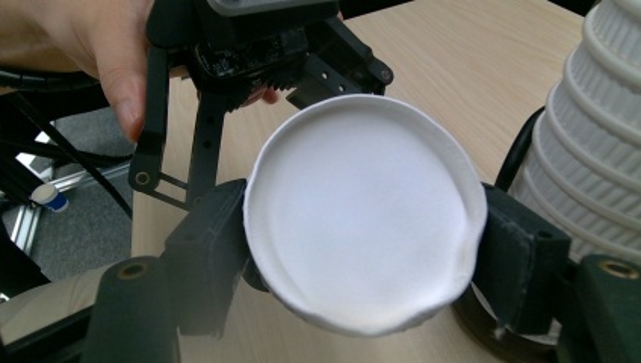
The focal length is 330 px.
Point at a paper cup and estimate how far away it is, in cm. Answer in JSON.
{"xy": [366, 207], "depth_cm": 7.9}
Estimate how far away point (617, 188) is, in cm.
10.7
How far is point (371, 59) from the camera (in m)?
0.165
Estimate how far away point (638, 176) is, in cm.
10.1
